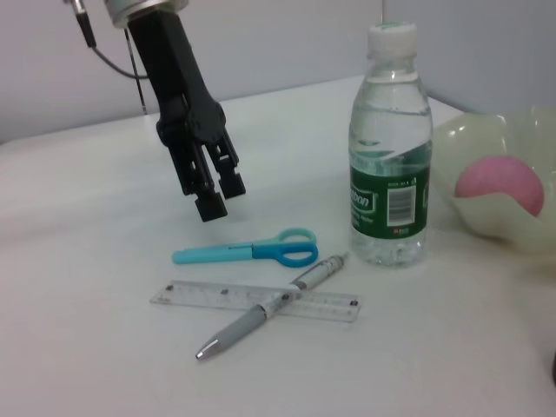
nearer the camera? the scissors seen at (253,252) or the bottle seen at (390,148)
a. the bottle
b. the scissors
a
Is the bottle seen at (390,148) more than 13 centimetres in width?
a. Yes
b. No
b
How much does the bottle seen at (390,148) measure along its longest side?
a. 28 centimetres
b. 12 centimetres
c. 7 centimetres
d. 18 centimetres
d
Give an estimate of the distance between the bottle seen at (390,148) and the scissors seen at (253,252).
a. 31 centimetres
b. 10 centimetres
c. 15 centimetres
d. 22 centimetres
c
